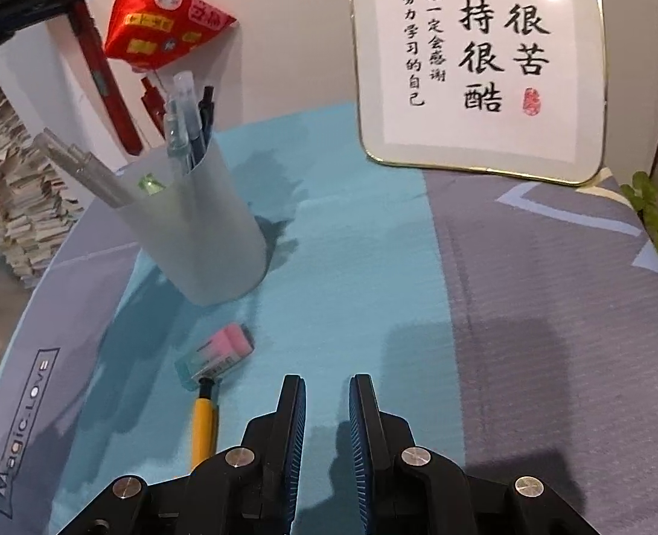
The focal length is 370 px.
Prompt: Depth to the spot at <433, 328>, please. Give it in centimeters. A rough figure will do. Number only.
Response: 19

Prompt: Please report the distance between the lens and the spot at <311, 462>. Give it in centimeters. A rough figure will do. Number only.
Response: 16

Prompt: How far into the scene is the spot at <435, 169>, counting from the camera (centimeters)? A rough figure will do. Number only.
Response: 27

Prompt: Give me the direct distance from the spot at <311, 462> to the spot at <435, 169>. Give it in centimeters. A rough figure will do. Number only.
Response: 22

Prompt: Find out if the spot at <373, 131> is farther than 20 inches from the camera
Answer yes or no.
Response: No

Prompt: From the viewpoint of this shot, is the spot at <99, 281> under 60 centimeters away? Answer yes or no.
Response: Yes

